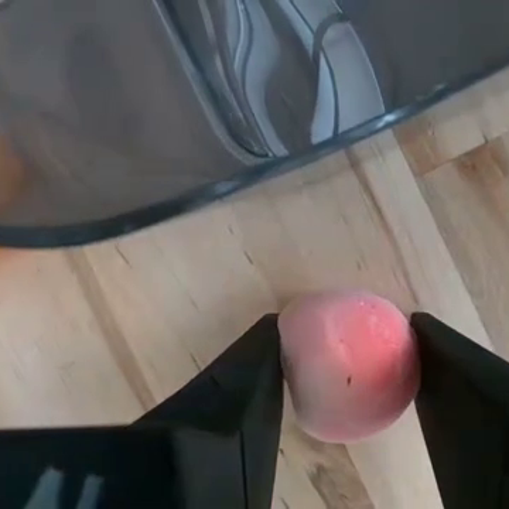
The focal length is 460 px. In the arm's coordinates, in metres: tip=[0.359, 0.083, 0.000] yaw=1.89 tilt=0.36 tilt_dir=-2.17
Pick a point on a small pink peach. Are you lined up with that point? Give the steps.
Small pink peach: at (349, 362)
Going straight down, the gripper lands at: (353, 333)
Gap right in the picture ≈ 0.002 m
Gap up in the picture ≈ -0.002 m
Picture right, in the arm's axes = (cos(yaw), sin(yaw)) = (cos(1.89), sin(1.89)) = (-0.314, 0.949)
Picture up, in the arm's axes = (-sin(yaw), cos(yaw)) = (-0.949, -0.314)
Move = gap right · picture right + gap up · picture up = 0.002 · (-0.314, 0.949) + (-0.002) · (-0.949, -0.314) = (0.001, 0.003) m
Target = tip + move = (0.359, 0.083) + (0.001, 0.003) = (0.360, 0.086) m
Distance to move = √(0.001² + 0.003²) = 0.003 m
Lined up (within 0.02 m)? 0.003 < 0.02, so yes
